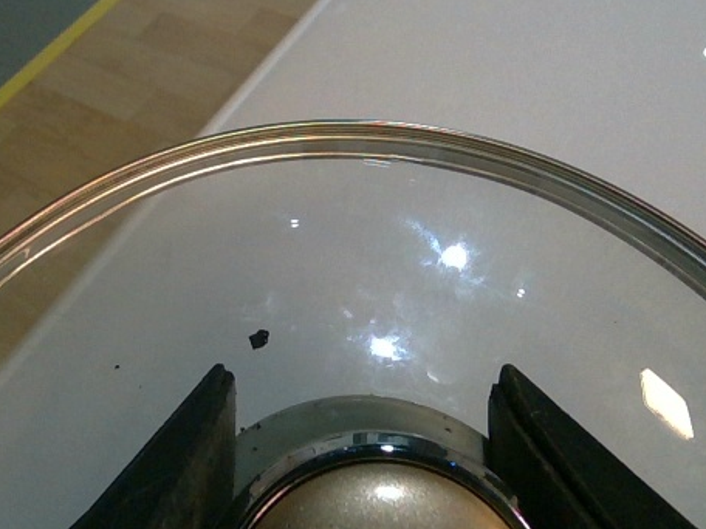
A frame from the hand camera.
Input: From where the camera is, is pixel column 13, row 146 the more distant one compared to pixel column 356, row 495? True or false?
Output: true
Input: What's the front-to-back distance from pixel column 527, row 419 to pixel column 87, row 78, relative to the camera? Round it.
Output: about 56 inches
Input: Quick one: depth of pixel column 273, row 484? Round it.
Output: about 3 inches
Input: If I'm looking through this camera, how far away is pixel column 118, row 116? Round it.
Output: about 56 inches
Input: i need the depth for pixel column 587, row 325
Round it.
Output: about 12 inches
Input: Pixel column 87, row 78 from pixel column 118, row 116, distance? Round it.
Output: about 7 inches
